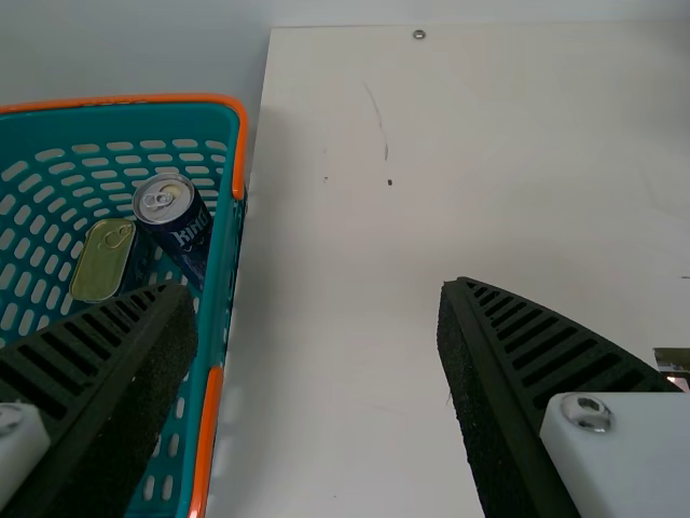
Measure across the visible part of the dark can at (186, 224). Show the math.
Actual size ≈ 5.3 cm
Edge pixels: (160, 245), (206, 208)
Size in pixels = √((206 − 160)² + (245 − 208)²) = 59 px
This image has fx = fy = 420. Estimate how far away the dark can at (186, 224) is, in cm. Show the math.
Depth = focal length × actual size / size in pixels = 420 × 5.3 / 59 = 37.7 cm
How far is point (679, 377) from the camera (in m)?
0.30
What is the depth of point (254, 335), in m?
0.32
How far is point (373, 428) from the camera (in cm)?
28.9
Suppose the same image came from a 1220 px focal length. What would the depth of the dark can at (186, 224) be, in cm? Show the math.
Depth = focal length × actual size / size in pixels = 1220 × 5.3 / 59 = 109.6 cm
